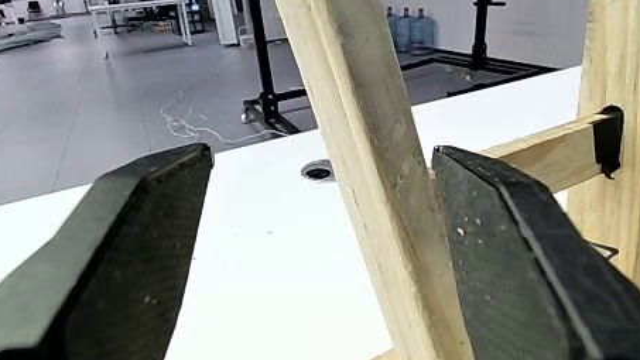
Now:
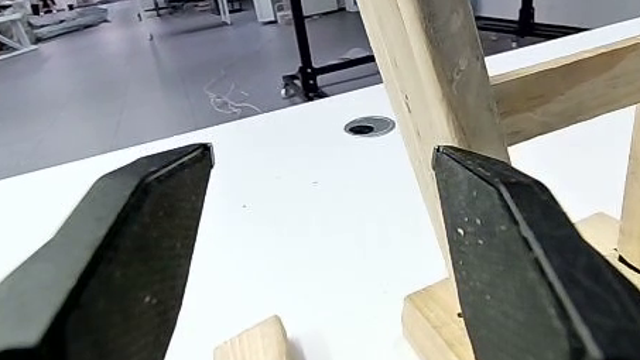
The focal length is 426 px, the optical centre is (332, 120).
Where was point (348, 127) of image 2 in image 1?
[305, 171]
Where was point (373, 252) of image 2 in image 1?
[325, 311]
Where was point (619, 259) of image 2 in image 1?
hidden
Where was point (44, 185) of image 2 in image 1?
out of view
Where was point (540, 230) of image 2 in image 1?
on the gripper
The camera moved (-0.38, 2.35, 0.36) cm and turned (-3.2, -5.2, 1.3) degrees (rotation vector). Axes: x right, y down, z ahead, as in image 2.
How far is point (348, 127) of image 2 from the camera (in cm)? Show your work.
Same point in image 1: (305, 171)
Lens distortion: small
Corrected for the turn = (305, 171) rotated by (3.2, 5.2, -1.3) degrees = (345, 147)
Shift in y = 147 - 127 = 20 px
Pixels from centre = 147 - 120 = 27 px
Depth = (focal length * move down - pixels from centre * move ahead) / shift = (426 * 2.35 - 27 * 0.36) / 20 = (1001.1 - 9.72) / 20 = 991.38 / 20 = 49.6 cm
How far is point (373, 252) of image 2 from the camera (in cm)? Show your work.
Same point in image 1: (325, 311)
Lens distortion: small
Corrected for the turn = (325, 311) rotated by (3.2, 5.2, -1.3) degrees = (367, 283)
Shift in y = 283 - 252 = 31 px
Pixels from centre = 283 - 120 = 163 px
Depth = (focal length * move down - pixels from centre * move ahead) / shift = (426 * 2.35 - 163 * 0.36) / 31 = (1001.1 - 58.68) / 31 = 942.42 / 31 = 30.4 cm
